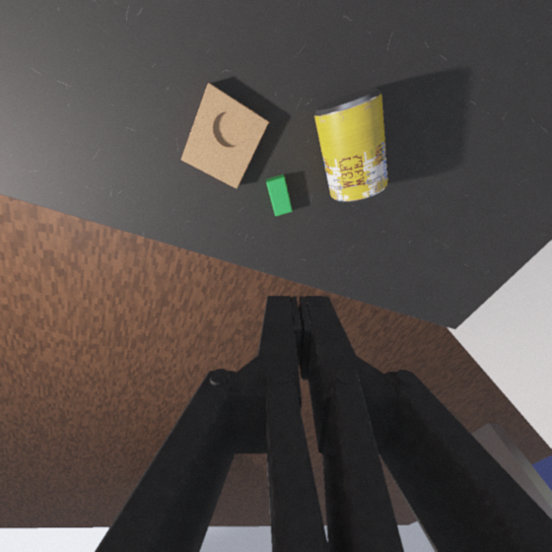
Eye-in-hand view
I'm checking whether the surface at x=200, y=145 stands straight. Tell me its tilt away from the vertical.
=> 90 deg.
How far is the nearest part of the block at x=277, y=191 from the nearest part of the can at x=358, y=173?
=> 56 mm.
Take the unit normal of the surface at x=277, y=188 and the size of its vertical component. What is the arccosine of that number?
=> 0 deg.
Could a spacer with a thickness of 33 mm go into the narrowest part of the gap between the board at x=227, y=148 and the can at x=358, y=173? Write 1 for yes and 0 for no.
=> 1
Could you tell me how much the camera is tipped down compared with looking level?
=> 55 deg.
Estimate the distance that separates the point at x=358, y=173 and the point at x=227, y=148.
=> 165 mm.
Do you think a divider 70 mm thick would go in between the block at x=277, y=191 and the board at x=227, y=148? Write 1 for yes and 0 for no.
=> 0
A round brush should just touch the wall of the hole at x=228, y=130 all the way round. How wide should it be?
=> 39 mm.
